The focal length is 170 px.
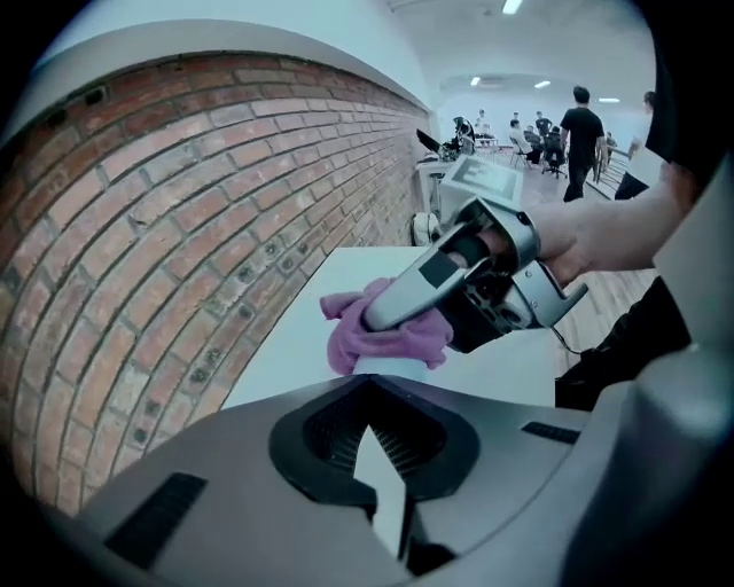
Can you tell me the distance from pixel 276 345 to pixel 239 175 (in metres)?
0.418

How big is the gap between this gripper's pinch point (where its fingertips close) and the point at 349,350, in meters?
0.030

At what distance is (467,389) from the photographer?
0.237 meters

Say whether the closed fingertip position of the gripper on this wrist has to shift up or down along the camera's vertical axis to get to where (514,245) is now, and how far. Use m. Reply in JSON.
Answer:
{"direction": "up", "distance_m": 0.084}

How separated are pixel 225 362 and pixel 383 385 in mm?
422

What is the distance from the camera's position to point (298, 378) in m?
0.328

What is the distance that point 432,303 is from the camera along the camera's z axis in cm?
11.5

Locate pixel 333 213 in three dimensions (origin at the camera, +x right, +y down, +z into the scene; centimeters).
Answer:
(-12.3, -29.2, 60.6)

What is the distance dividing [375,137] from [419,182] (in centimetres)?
107.1

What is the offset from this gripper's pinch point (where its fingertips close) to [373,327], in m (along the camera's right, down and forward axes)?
(-0.003, -0.027, 0.017)

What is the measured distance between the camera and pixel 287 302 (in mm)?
471

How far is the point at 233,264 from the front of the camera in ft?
1.080

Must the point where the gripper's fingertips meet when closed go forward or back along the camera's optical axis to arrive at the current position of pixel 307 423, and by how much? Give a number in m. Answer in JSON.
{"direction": "back", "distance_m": 0.054}

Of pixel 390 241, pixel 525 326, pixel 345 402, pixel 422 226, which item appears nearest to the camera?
pixel 345 402

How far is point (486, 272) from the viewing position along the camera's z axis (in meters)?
0.127

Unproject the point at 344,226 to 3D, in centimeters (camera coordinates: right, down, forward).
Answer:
(-8.8, -26.8, 67.3)

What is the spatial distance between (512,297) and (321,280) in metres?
0.483

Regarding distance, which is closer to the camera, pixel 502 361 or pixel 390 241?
pixel 502 361

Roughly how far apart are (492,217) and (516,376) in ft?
0.920

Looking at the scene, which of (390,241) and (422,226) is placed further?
(422,226)

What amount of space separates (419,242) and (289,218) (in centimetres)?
130.5

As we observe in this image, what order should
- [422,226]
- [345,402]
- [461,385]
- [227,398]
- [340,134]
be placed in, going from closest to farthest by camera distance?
[345,402], [461,385], [227,398], [340,134], [422,226]

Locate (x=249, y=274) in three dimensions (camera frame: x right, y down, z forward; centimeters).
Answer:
(-27.9, -4.3, 36.8)

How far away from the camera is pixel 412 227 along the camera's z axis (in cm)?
150.7

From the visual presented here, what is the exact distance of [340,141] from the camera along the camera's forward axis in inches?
22.55

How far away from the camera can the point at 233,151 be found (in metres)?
0.272

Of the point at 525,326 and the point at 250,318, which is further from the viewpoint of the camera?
the point at 250,318
